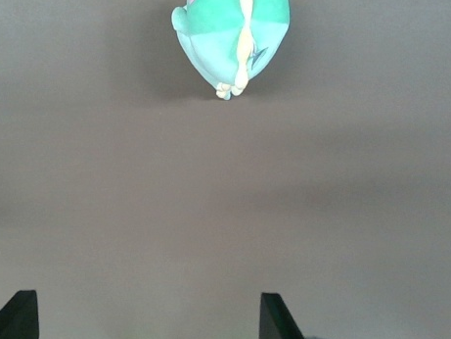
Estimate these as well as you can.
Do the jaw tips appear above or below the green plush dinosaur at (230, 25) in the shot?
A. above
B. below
B
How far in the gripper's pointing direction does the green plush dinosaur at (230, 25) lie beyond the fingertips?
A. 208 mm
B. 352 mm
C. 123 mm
A
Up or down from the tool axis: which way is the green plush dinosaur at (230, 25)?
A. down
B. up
B
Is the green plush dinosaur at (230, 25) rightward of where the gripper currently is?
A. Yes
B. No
A
